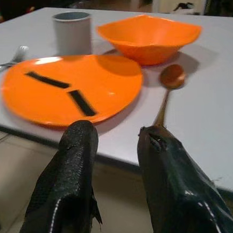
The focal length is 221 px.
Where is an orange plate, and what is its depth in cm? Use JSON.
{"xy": [70, 86], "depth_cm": 37.1}
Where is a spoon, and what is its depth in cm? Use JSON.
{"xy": [171, 84], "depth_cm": 37.1}
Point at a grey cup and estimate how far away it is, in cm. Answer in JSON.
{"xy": [71, 33], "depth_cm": 42.7}
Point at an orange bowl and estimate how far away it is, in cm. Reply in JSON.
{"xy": [149, 36], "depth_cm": 49.1}
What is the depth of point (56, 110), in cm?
31.8
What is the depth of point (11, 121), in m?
0.313
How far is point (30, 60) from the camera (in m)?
0.423
